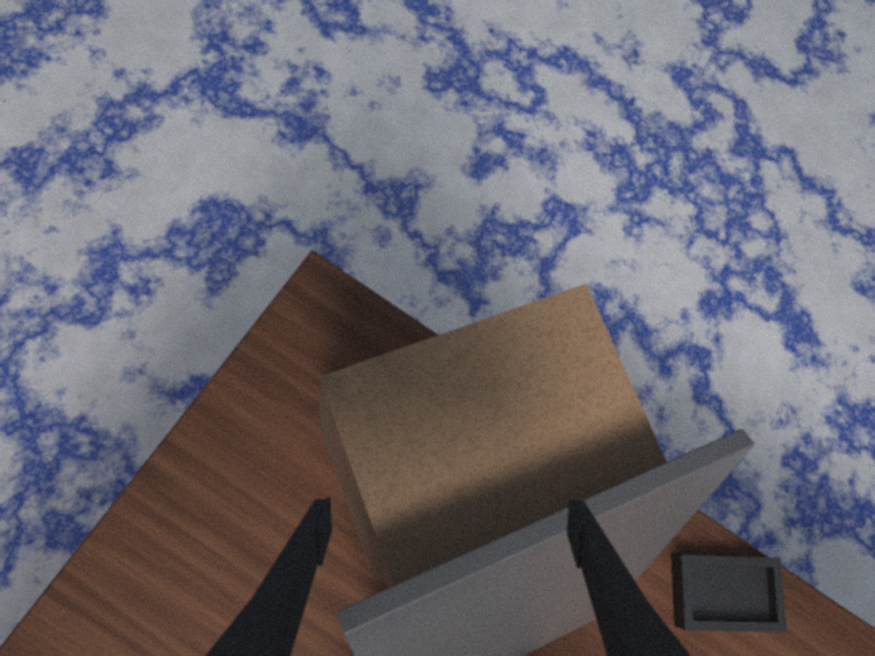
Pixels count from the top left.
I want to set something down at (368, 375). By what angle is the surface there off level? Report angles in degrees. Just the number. 0
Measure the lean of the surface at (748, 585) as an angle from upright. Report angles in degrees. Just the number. 90
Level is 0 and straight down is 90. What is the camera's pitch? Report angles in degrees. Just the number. 72
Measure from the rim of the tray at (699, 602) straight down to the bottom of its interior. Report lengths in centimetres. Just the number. 0.8
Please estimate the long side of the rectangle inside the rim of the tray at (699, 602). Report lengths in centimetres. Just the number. 6.2
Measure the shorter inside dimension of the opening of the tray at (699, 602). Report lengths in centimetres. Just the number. 3.5
